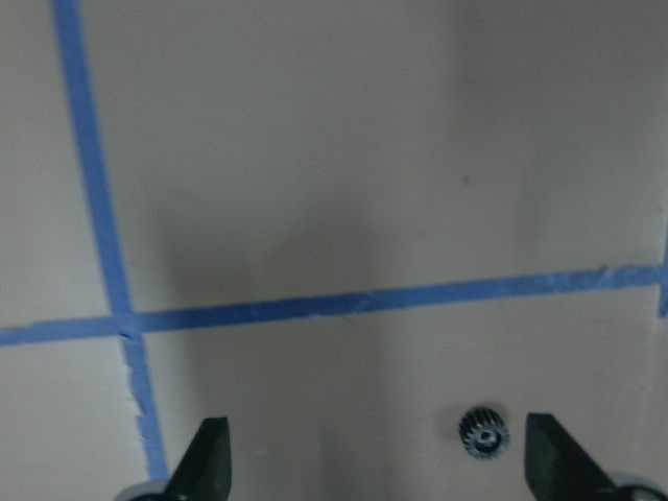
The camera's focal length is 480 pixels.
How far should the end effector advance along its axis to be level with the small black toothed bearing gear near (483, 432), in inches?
2.3 in

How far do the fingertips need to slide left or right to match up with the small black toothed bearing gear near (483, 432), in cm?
right 5.5 cm

